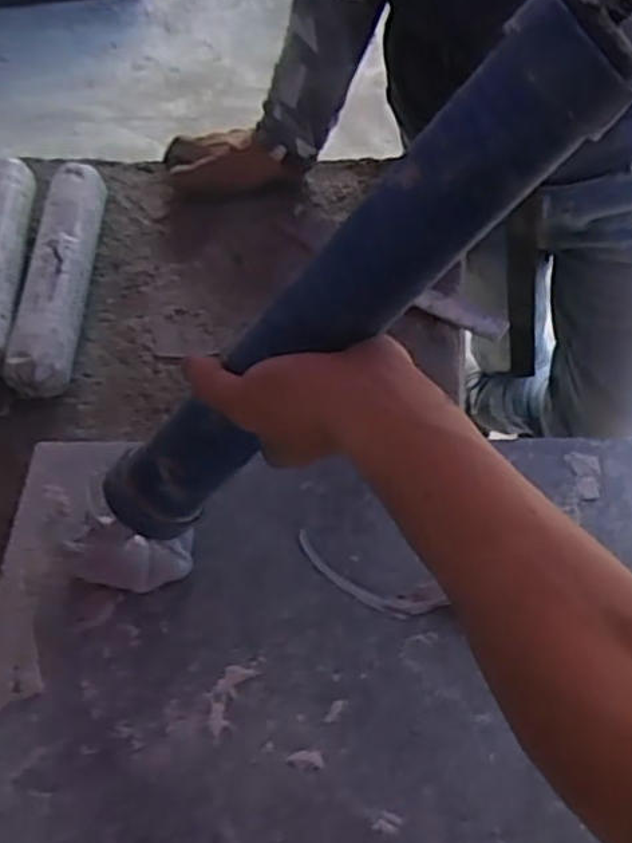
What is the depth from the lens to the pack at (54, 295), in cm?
71.0
